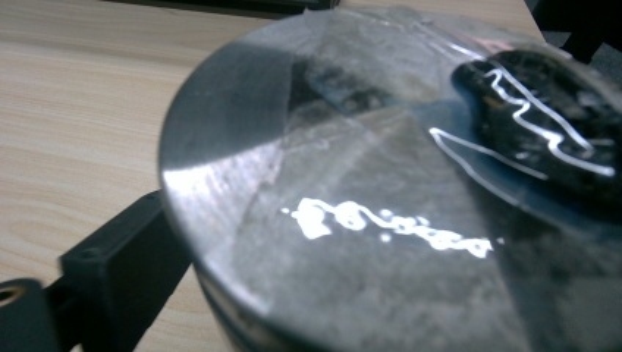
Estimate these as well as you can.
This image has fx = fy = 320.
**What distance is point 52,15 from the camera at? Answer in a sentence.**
The camera is separated from point 52,15 by 29.8 centimetres.

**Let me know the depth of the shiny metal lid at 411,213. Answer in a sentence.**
The distance from the camera to the shiny metal lid at 411,213 is 2.6 centimetres.

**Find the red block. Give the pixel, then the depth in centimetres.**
The camera can't see the red block from here.

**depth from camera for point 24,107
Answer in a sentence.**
The distance from the camera to point 24,107 is 21.0 centimetres.

